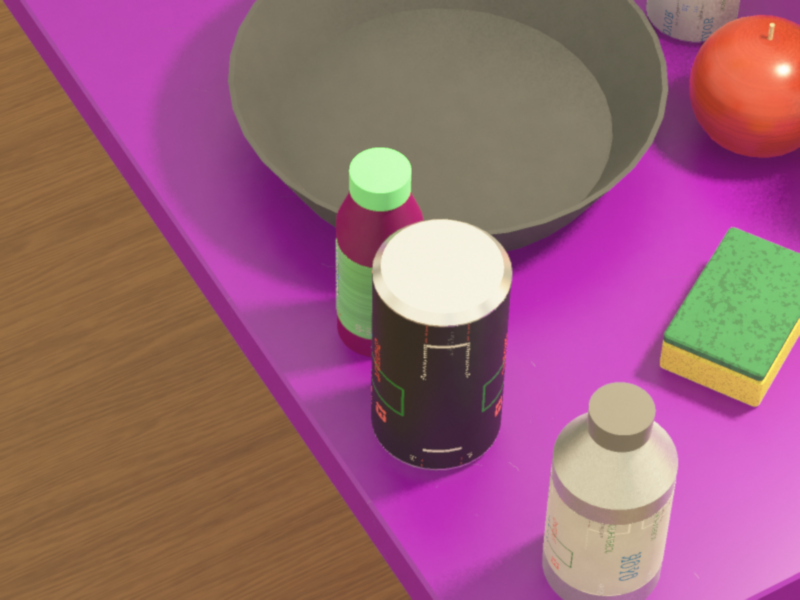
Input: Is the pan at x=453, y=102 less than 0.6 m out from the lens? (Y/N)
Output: N.
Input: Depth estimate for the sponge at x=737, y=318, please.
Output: About 1.31 m.
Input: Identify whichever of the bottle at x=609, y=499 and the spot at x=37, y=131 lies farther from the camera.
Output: The spot at x=37, y=131.
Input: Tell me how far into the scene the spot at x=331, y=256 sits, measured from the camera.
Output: About 1.37 m.
